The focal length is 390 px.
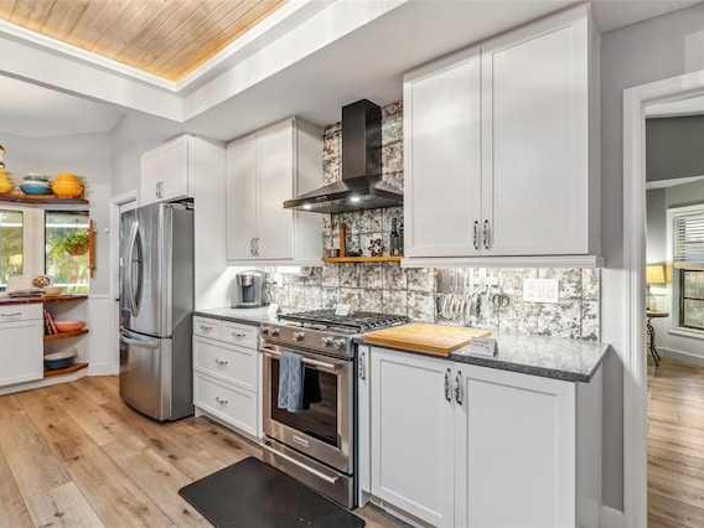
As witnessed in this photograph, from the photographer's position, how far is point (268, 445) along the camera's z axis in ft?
8.53

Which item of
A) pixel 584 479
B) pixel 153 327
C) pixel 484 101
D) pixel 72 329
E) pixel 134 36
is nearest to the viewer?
pixel 584 479

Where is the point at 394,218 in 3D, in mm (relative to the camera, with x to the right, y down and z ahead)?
(305, -323, 2740)

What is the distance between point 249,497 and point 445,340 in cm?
145

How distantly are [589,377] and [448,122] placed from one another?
1.41 m

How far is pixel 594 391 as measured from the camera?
168cm

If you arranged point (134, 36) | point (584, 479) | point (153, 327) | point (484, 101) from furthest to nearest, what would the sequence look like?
point (153, 327)
point (134, 36)
point (484, 101)
point (584, 479)

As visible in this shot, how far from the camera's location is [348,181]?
2652mm

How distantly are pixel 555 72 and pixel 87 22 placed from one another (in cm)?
260

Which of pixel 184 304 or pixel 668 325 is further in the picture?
pixel 668 325

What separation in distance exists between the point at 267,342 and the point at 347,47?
1848 mm

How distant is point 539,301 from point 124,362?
3.57 m

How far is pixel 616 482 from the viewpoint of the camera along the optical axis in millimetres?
1860

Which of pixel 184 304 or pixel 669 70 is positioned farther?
pixel 184 304

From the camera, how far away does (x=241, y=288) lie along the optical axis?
3572 millimetres

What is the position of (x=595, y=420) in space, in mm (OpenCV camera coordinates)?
(1107, 711, 1744)

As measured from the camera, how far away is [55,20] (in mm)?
2261

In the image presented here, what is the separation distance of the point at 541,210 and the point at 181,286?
110 inches

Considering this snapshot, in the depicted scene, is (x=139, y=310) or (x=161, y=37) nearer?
(x=161, y=37)

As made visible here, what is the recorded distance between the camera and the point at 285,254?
304 centimetres

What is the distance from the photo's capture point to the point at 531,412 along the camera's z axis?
4.91 feet

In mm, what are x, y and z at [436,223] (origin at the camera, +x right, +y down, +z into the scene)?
(473, -225, 2139)

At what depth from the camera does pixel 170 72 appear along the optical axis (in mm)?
2941
